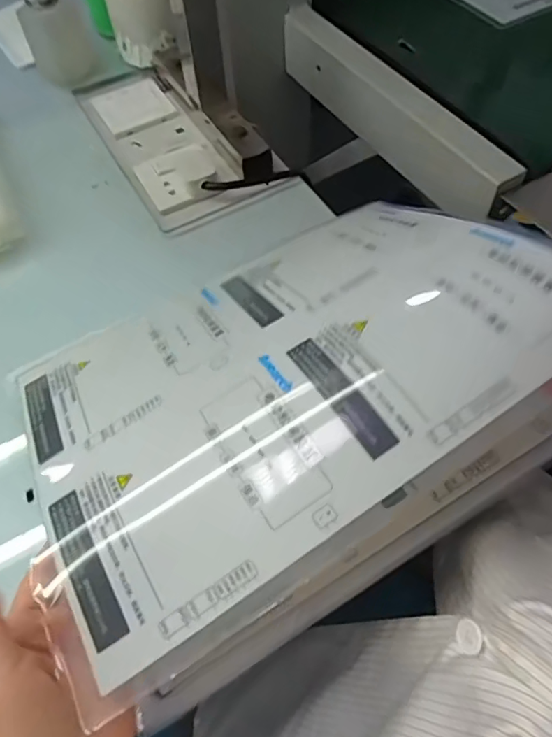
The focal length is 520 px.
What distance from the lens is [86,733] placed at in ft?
0.837

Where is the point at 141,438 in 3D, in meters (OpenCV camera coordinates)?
(-0.089, 0.046, 0.342)

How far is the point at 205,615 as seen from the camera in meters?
0.276

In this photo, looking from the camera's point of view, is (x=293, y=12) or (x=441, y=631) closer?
(x=441, y=631)

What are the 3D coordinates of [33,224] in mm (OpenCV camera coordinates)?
(-282, -168, 605)

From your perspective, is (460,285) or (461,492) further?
(461,492)

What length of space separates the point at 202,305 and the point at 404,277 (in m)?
0.168

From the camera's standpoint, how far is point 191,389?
1.171ft

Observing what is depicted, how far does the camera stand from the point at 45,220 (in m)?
0.608

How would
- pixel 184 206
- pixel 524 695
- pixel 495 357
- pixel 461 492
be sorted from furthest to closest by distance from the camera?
pixel 184 206
pixel 461 492
pixel 495 357
pixel 524 695

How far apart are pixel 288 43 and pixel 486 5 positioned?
11.36 inches

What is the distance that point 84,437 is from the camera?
360mm

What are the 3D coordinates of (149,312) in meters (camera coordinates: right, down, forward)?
(-0.168, -0.075, 0.691)

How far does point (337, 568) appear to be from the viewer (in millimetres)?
354

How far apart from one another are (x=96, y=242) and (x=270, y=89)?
42.0 centimetres

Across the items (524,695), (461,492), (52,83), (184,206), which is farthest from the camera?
(52,83)

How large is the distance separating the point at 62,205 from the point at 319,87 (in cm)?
38.9

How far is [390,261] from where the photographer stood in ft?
1.265

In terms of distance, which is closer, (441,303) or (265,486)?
(265,486)

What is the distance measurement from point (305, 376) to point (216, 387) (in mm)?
62

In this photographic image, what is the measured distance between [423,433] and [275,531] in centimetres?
10.1

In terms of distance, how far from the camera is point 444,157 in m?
0.566

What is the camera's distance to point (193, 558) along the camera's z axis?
0.293 meters
